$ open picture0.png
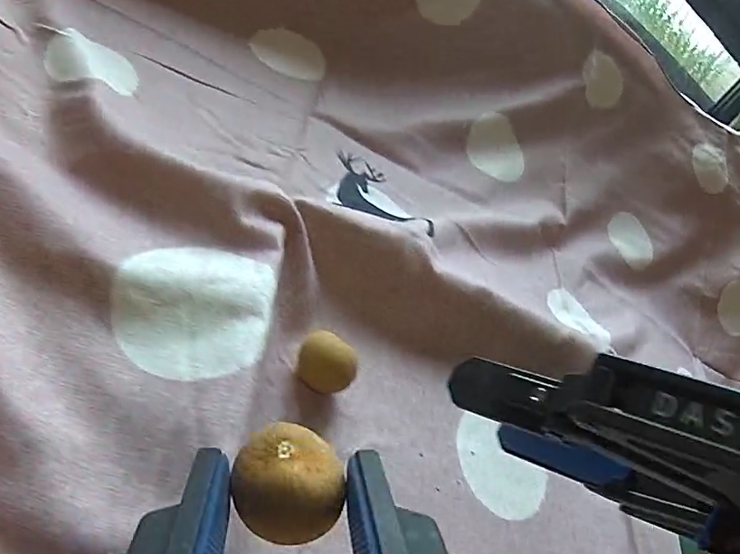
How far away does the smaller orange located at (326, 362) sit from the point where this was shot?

0.233 metres

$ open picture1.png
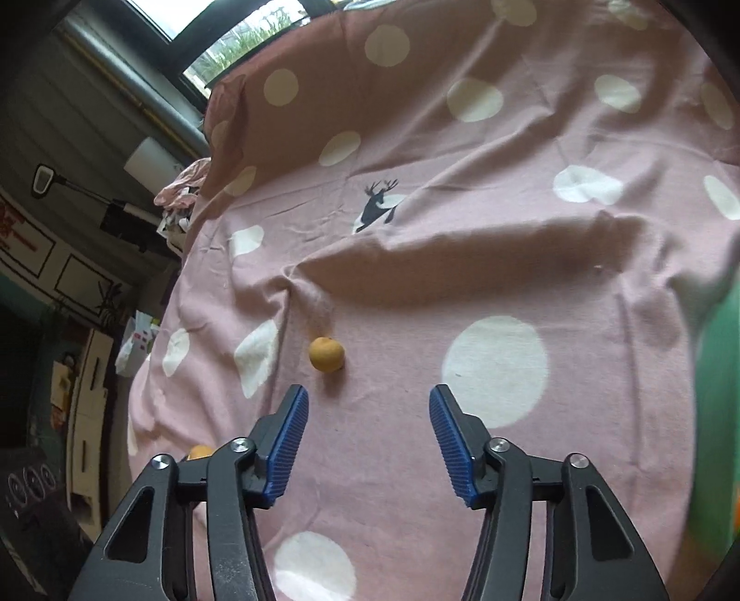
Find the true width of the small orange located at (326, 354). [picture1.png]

0.026 metres

